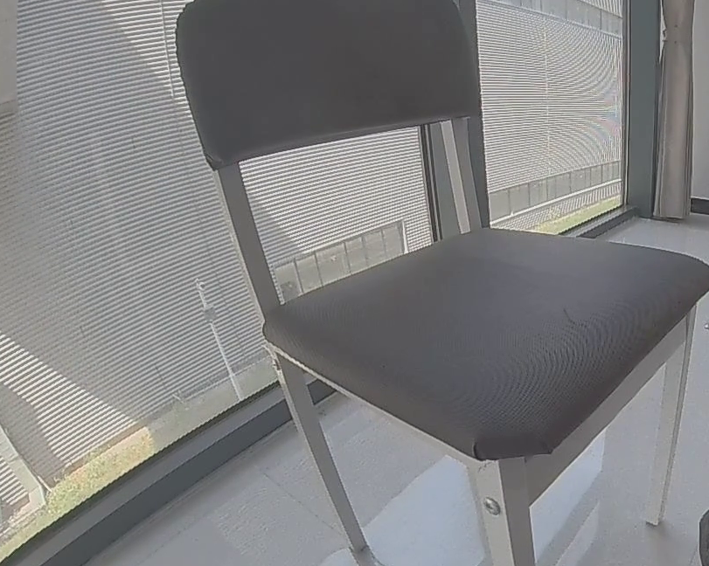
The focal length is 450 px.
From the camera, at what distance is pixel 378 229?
1259mm

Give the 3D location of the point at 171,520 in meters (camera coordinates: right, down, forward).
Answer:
(-0.397, 0.444, 0.867)

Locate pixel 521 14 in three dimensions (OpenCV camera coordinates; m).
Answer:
(0.507, -0.982, 1.460)

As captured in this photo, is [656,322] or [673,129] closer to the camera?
[656,322]

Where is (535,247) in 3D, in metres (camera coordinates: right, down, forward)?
(0.218, -0.049, 0.534)

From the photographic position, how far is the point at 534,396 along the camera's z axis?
27.0 cm

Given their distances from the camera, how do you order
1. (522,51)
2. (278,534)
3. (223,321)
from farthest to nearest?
(522,51)
(223,321)
(278,534)

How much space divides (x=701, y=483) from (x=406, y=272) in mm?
624

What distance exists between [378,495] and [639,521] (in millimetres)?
466

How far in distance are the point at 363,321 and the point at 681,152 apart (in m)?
2.287

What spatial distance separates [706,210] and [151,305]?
2.621 meters

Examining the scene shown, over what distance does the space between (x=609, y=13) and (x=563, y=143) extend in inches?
31.03

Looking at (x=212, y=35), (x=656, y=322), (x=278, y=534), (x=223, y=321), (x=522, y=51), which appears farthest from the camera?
(x=522, y=51)

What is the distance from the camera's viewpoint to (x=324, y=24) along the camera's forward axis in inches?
20.21

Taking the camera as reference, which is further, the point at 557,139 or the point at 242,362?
the point at 557,139

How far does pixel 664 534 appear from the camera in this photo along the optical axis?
0.507 metres

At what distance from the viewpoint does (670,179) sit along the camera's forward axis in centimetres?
195.5

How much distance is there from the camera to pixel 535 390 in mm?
275

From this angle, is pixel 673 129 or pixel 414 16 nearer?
pixel 414 16

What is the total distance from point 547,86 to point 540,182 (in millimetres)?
386

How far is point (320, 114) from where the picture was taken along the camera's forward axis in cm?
53.0

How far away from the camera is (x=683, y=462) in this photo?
2.042ft

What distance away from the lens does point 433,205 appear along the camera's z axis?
1348 millimetres
